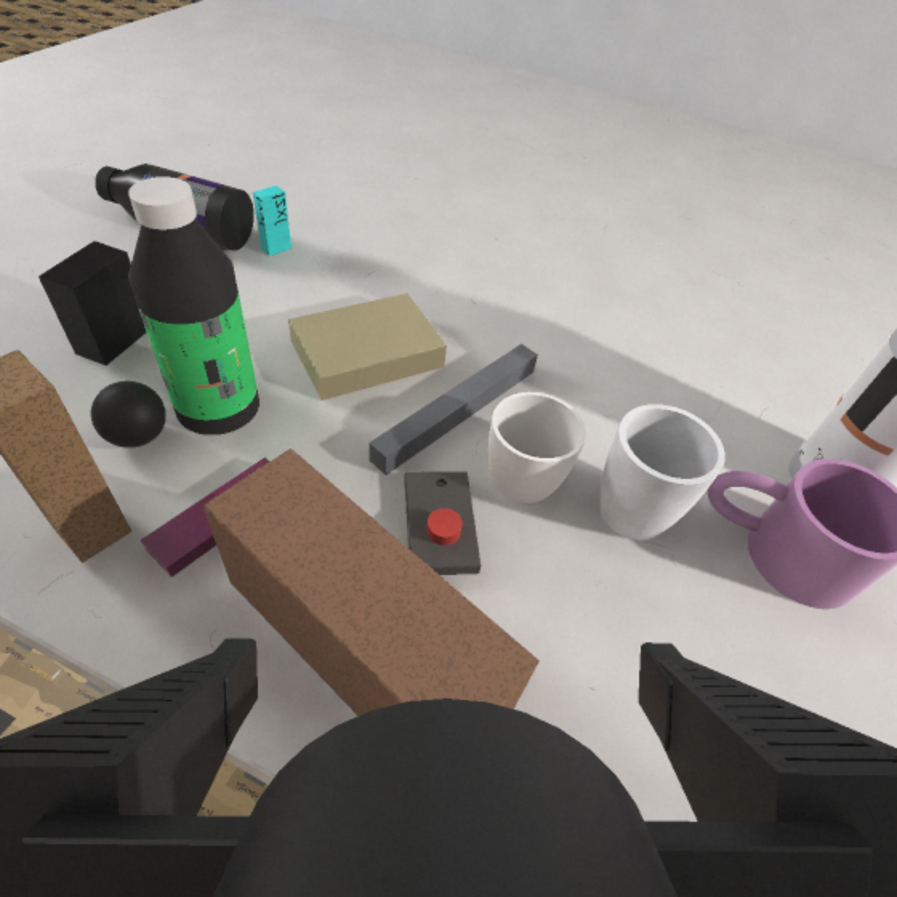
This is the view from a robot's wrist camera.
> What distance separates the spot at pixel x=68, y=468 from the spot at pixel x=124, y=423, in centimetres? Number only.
7.6
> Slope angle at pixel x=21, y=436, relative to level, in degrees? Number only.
90
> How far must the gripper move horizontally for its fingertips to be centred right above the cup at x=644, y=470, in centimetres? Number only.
22.0
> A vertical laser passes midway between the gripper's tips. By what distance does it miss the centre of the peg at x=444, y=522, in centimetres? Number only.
14.3
